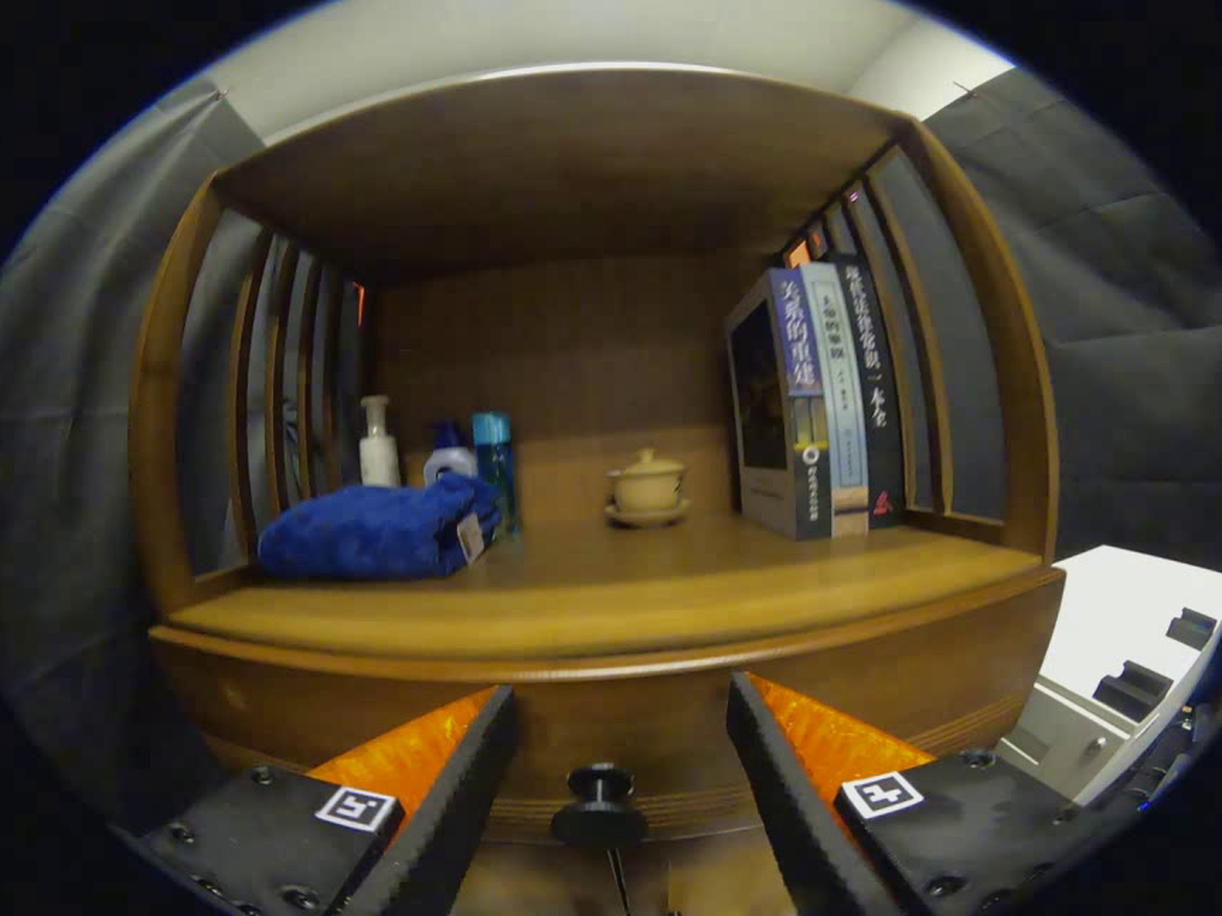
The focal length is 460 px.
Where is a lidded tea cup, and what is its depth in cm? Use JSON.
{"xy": [646, 486], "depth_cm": 44.7}
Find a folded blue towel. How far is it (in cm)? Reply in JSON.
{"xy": [377, 530], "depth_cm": 28.9}
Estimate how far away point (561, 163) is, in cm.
29.5
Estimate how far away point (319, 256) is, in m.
0.36
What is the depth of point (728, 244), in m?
0.48
